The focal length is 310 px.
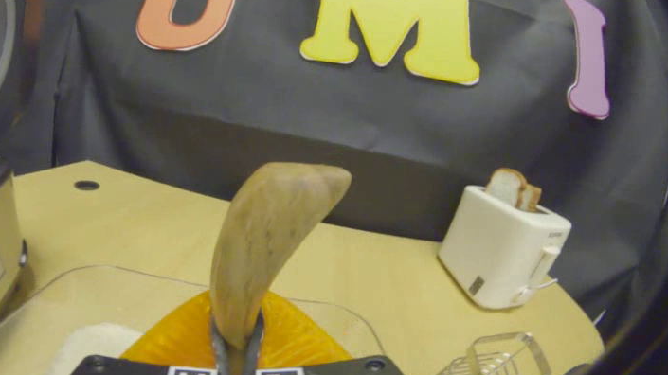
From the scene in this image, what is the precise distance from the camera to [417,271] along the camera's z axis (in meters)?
0.501

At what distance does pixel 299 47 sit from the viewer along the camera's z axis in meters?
0.596

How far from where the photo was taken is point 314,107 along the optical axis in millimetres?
615

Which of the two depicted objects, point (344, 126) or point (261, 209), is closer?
point (261, 209)

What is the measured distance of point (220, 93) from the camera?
0.637 metres

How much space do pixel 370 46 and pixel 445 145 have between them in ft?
0.858

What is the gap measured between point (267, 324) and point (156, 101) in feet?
2.460

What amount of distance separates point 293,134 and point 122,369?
0.601 metres

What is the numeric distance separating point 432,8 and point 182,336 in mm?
695

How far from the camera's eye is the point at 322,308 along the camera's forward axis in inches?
13.64

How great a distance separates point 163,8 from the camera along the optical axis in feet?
2.021

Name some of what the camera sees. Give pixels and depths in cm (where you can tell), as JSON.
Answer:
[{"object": "wooden spoon", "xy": [265, 231], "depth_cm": 9.1}, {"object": "clear rice tray", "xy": [29, 335]}]

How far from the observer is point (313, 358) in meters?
0.089

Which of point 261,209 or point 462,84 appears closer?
point 261,209

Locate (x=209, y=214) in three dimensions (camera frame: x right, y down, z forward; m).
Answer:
(-0.224, 0.057, 0.538)

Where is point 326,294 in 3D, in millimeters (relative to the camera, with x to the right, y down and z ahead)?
(-2, 152, 377)

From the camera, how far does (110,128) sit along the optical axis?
2.348 feet

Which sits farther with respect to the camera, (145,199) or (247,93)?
(247,93)
